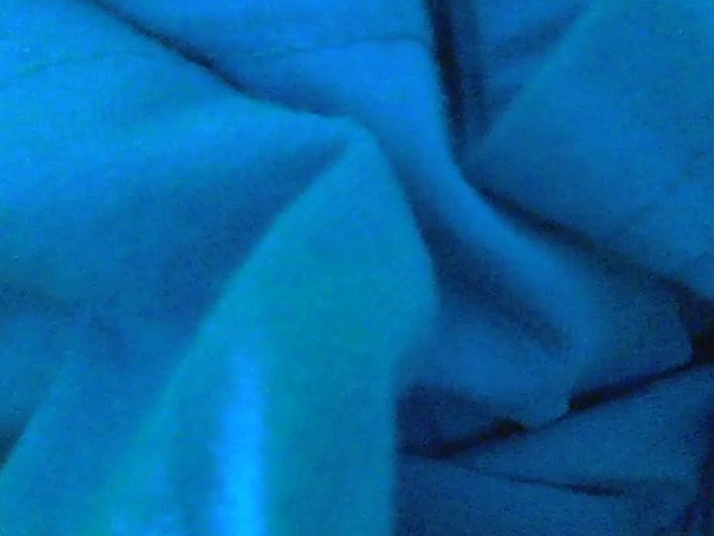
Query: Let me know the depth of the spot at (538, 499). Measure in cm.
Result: 8.1 cm
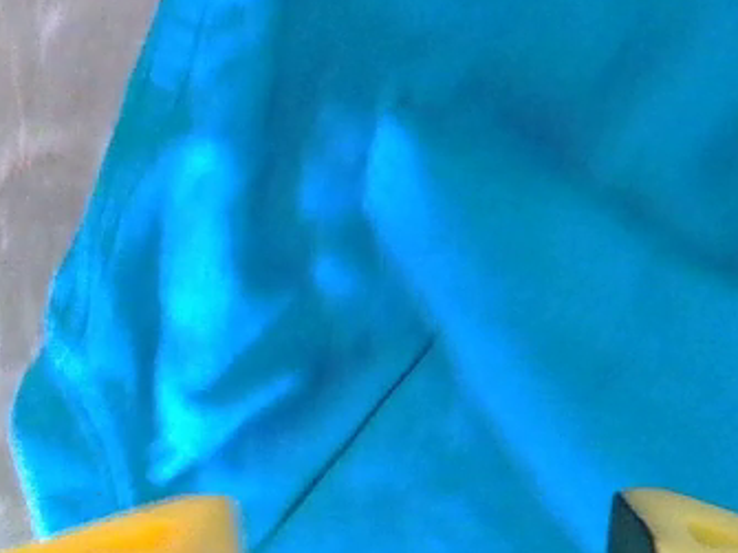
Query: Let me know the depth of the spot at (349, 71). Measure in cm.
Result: 14.7 cm
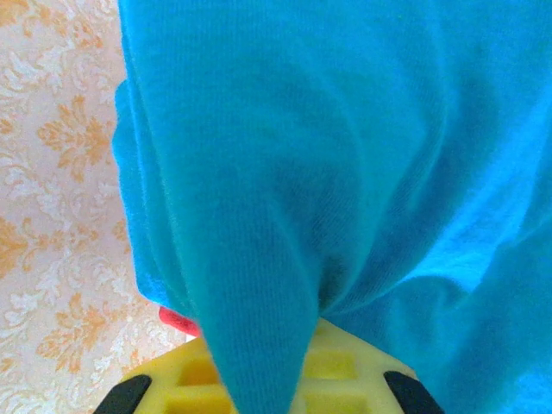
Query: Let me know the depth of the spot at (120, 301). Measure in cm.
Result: 28.2 cm
